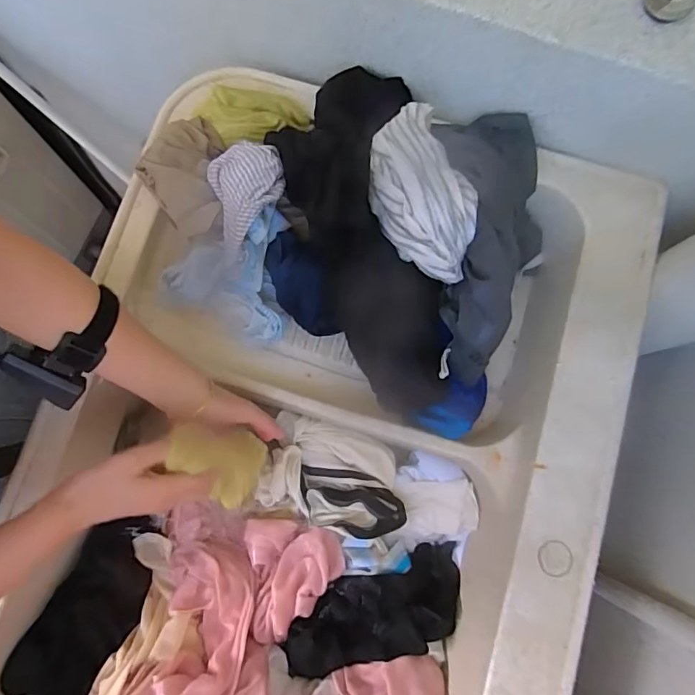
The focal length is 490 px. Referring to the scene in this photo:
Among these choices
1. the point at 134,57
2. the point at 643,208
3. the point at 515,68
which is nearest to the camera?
the point at 515,68

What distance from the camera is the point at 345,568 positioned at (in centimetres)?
61.3

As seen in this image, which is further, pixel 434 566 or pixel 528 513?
pixel 434 566

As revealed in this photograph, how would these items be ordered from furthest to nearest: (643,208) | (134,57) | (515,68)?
(134,57)
(643,208)
(515,68)

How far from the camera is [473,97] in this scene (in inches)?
21.78

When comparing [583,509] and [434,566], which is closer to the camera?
[583,509]

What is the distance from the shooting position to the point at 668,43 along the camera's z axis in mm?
463

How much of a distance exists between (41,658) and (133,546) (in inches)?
5.56

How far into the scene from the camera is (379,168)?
508mm

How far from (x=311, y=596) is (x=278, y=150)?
0.513m

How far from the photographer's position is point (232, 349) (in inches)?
22.47

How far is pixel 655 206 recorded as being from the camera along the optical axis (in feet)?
1.882

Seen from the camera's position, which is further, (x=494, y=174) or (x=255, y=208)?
(x=494, y=174)

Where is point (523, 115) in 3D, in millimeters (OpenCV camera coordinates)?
(188, -252, 548)

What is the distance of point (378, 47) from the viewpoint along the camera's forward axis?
0.535 meters

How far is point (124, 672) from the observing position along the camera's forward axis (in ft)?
1.716

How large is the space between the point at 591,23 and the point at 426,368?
0.365 meters

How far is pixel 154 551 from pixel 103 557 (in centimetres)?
5.9

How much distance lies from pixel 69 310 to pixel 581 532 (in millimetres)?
525

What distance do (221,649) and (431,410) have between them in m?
0.368

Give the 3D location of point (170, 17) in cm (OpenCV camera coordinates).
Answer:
(-21.5, -39.7, 58.1)

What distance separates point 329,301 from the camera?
0.547 m

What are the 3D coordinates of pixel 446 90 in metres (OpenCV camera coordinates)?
(0.108, -0.288, 0.558)
